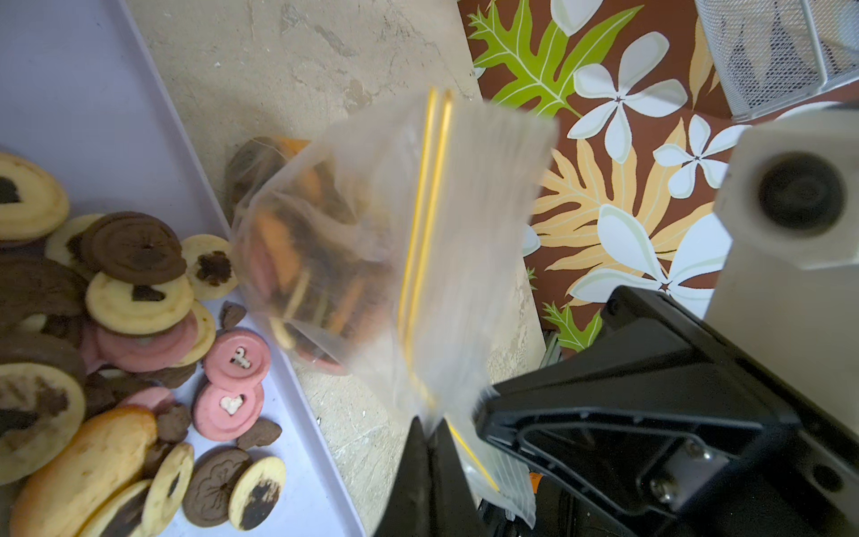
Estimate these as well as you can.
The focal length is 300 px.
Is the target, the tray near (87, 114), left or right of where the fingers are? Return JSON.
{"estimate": "left"}

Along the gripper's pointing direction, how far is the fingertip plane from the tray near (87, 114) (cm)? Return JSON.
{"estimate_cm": 8.2}

